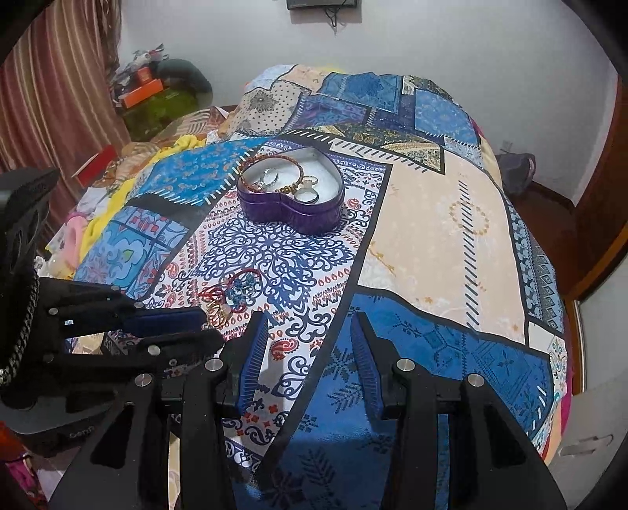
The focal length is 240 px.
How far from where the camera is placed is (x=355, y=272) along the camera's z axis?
0.172 m

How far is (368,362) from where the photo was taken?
8.5 cm

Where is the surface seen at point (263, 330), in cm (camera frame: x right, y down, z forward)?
(-1.9, 3.3, 10.7)

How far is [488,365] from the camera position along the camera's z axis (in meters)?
0.121

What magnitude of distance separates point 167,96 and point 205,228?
1.653m

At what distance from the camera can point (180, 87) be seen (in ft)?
4.007

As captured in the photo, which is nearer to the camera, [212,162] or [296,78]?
[212,162]

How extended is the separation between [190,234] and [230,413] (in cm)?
20.6

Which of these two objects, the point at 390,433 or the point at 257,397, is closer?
the point at 390,433

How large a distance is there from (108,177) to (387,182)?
1.064m

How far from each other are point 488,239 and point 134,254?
38.0cm

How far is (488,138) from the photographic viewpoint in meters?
1.099

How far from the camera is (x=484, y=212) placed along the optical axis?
23.0cm

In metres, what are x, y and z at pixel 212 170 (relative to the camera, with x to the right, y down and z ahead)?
(-0.131, -0.126, 0.309)

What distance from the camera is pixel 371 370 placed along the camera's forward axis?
80mm

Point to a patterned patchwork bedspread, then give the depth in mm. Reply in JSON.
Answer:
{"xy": [432, 220], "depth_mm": 225}

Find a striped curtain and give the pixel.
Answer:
(59,98)

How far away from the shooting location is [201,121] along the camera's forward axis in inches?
37.35

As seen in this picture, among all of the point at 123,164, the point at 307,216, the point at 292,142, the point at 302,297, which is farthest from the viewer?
the point at 123,164
